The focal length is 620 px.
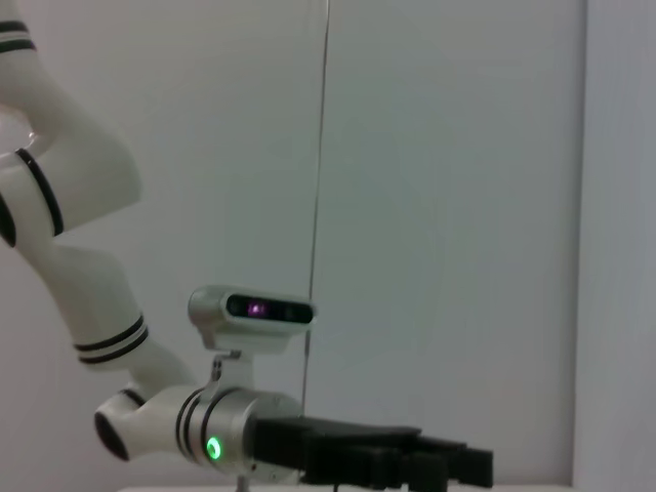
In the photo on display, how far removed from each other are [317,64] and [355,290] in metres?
0.292

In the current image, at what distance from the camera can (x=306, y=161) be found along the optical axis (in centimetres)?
78.6

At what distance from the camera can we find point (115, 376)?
29.54 inches

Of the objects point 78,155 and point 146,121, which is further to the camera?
point 146,121

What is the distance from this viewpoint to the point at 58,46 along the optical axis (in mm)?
735

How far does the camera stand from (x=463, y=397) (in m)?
0.833

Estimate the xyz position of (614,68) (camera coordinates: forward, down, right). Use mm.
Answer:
(779, -223, 347)

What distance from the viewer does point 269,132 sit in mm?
777

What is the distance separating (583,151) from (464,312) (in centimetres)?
26.7

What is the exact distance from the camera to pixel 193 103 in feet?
2.499

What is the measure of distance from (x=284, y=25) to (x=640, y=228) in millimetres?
493

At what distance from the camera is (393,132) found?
0.804m

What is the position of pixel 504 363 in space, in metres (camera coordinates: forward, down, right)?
(0.841, 0.156, 0.229)

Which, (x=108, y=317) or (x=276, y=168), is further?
(x=276, y=168)

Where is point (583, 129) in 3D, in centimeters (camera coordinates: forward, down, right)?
(84.0, -15.9, 33.4)

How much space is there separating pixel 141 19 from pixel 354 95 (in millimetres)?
271

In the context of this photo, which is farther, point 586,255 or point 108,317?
point 586,255

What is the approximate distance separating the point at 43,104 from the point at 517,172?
609 millimetres

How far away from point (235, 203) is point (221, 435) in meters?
0.401

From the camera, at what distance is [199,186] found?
0.764 meters

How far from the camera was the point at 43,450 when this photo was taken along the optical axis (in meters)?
0.737
